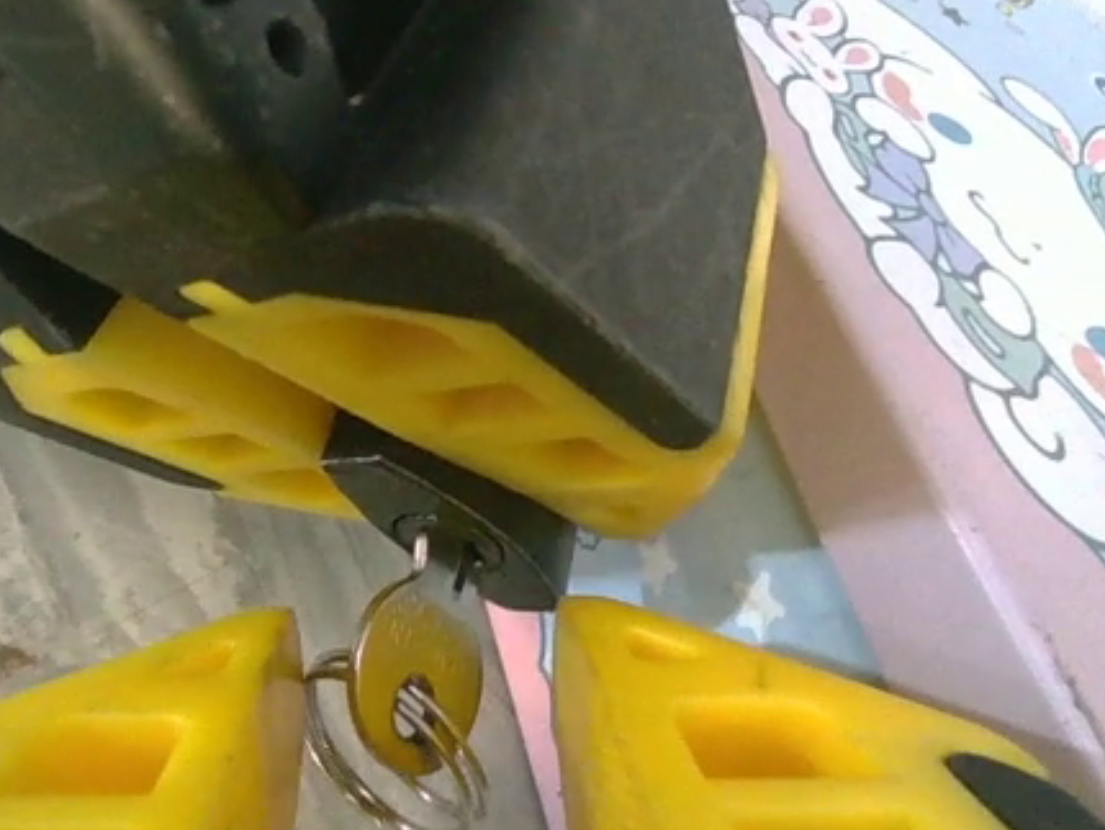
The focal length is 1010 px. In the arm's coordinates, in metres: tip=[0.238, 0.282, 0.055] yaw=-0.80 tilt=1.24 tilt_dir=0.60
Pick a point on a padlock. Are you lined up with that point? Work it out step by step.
Padlock: at (484, 528)
Spot straight below the gripper: (431, 653)
Error right in the image ≈ 0.000 m
Error up in the image ≈ 0.007 m
Image right, in the arm's axes = (cos(yaw), sin(yaw)) = (cos(-0.80), sin(-0.80)) = (0.697, -0.717)
Image up, in the arm's axes = (-sin(yaw), cos(yaw)) = (0.717, 0.697)
Move = error right * image right + error up * image up = 0.000 * (0.697, -0.717) + 0.007 * (0.717, 0.697) = (0.005, 0.005) m
New position = tip + move = (0.238, 0.282) + (0.005, 0.005) = (0.243, 0.287) m
Distance to move = sqrt(0.005^2 + 0.005^2) = 0.007 m
Lined up (within 0.02 m)? 0.007 < 0.02, so yes
